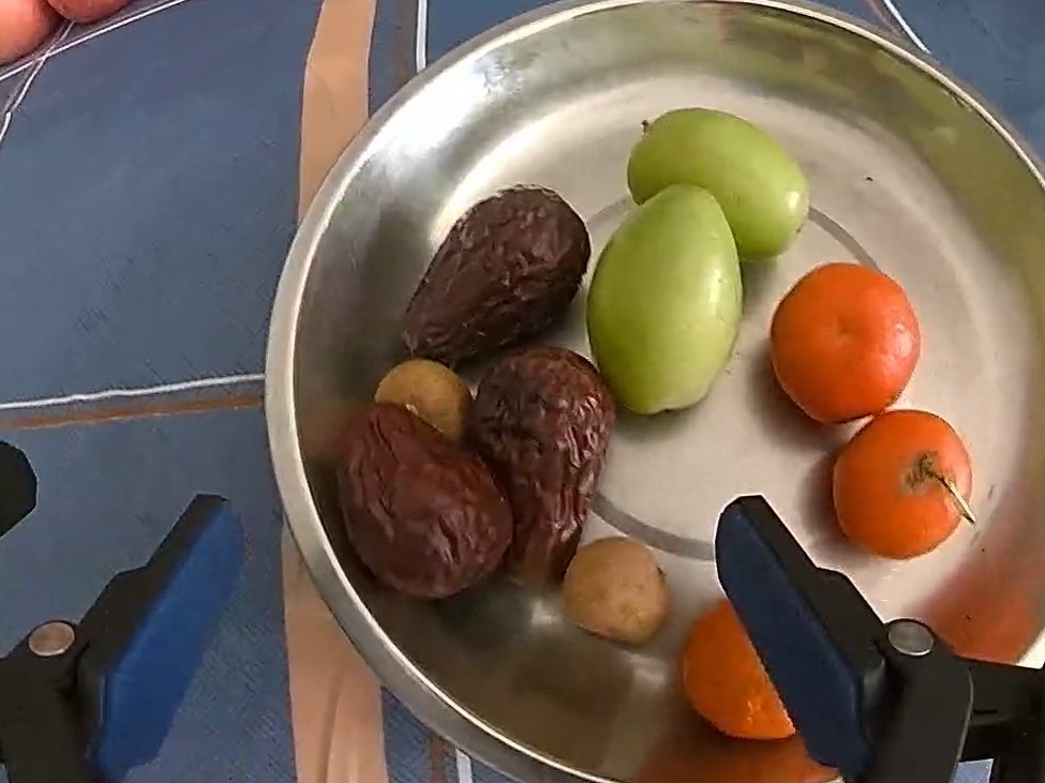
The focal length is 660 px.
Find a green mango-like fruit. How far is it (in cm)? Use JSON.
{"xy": [666, 282], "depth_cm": 13.8}
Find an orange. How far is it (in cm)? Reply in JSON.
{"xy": [725, 678], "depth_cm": 11.3}
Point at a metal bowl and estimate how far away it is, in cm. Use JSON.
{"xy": [927, 190], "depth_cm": 17.1}
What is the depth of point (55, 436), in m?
0.20
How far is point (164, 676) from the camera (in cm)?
7.2
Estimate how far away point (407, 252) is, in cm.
18.9
